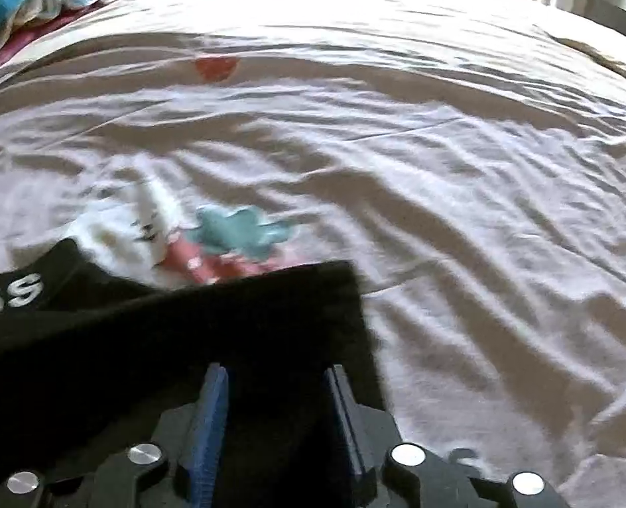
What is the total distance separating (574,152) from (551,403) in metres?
0.239

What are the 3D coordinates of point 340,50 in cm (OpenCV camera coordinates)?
(3.4, -22.1, 40.1)

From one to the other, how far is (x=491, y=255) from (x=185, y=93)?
10.70 inches

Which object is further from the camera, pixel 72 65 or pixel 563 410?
pixel 72 65

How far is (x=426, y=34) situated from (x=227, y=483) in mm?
596

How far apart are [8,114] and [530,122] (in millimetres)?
504

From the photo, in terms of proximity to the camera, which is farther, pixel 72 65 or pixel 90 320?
pixel 72 65

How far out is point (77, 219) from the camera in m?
0.219

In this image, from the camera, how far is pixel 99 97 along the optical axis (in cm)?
32.0

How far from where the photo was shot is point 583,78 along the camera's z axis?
1.548ft

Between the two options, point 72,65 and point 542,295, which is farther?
point 72,65

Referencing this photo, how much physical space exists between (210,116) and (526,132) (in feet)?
0.839

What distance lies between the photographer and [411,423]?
0.144m

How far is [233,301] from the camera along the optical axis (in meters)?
0.146

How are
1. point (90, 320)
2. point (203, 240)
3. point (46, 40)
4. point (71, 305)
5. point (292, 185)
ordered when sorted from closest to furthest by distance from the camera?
1. point (90, 320)
2. point (71, 305)
3. point (203, 240)
4. point (292, 185)
5. point (46, 40)

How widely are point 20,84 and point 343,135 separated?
1.166 ft

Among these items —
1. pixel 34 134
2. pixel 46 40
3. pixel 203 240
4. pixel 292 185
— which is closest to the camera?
pixel 203 240

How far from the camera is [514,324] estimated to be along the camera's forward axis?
0.551 feet

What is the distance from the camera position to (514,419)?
5.66 inches

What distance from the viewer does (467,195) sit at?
0.232 meters

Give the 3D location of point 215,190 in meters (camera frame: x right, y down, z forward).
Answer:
(-0.057, -0.038, 0.234)

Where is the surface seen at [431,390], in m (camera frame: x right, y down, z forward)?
(0.049, 0.054, 0.153)

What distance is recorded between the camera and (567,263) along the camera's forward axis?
0.645 feet
